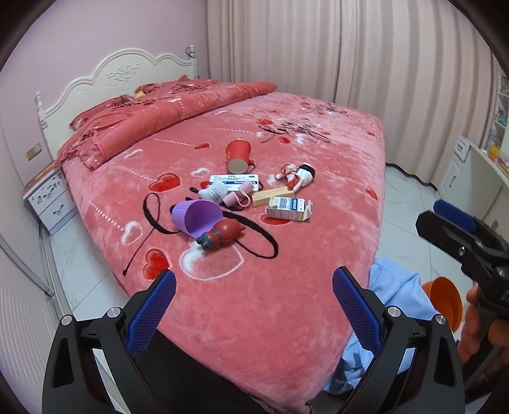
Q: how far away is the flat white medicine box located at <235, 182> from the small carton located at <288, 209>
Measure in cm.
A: 14.5 centimetres
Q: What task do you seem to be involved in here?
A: Someone seems to be using hand-held grippers to pick up or tidy the items scattered on the bed.
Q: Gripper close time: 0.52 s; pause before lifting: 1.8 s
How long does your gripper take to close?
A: 0.52 s
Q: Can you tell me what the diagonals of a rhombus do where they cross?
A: They bisect each other at right angles.
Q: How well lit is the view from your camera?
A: Bright and evenly lit.
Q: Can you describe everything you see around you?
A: I see a bedroom with a pink, heart-patterned cover on a bed with a white headboard, and a pile of small items such as cups, boxes and a little doll in the middle. Striped curtains hang behind it, and a blue cloth and an orange container are off to the right side. Black grippers with blue pads show at the bottom and right, with a person's hand holding the one on the right.
